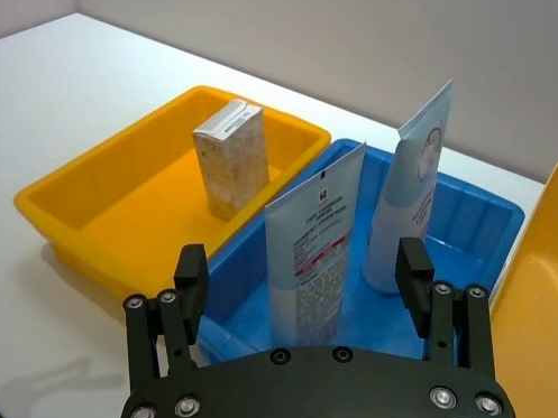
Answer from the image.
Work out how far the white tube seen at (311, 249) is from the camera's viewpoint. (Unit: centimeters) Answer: 24.1 cm.
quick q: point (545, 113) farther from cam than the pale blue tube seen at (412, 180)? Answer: yes
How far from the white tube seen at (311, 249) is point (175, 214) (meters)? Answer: Roughly 0.247 m.
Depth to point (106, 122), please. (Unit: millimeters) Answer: About 578 mm.
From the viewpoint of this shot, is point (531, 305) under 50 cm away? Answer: yes
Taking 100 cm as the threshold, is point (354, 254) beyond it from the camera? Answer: no
